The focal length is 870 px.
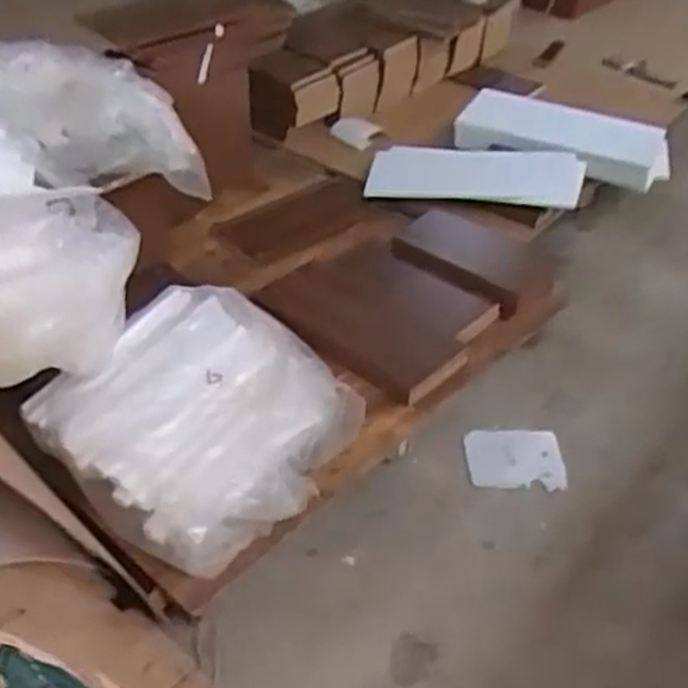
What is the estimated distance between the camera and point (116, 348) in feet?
5.053

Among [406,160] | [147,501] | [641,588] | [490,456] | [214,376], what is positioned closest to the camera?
[147,501]

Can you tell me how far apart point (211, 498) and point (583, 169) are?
1554 mm

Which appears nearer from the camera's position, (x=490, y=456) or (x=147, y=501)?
(x=147, y=501)

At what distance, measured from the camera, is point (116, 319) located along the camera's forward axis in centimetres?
152.1

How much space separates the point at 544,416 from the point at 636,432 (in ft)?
0.749

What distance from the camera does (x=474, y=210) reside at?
2331 millimetres

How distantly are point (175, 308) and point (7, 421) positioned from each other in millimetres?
369

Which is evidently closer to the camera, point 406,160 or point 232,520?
point 232,520

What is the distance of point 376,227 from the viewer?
7.356 feet

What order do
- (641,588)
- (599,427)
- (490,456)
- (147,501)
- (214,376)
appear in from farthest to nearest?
(599,427), (490,456), (641,588), (214,376), (147,501)

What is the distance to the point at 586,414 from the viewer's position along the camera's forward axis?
6.828 feet

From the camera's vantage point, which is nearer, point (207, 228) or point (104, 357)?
point (104, 357)

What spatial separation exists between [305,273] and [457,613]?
0.790 m

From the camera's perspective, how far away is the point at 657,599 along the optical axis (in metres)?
1.624

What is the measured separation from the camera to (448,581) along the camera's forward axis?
5.396 ft

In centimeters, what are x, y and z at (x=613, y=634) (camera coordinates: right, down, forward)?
(47.0, 50.7, 157.3)

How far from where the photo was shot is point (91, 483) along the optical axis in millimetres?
1350

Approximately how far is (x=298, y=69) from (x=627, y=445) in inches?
56.73

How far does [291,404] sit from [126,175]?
2.012 feet

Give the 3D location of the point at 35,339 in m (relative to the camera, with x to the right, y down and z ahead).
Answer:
(-0.484, -0.007, 1.339)

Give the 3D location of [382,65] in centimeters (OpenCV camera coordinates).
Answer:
(12.3, -89.8, 277.2)

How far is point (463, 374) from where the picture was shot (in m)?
1.834
